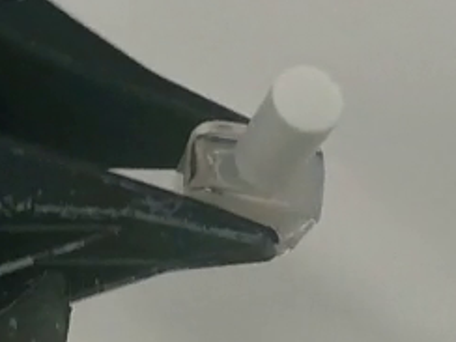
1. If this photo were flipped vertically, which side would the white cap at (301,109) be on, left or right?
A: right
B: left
A
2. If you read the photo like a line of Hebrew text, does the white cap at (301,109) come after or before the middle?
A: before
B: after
A
